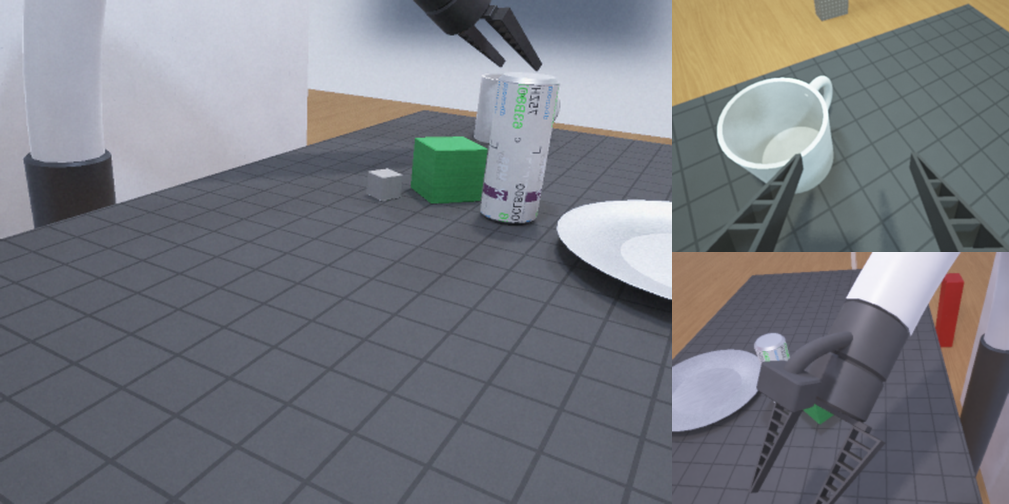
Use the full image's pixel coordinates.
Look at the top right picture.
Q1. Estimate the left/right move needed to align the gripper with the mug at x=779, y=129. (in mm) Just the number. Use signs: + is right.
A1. -93

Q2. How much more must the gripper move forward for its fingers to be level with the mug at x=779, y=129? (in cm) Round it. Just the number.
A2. 12

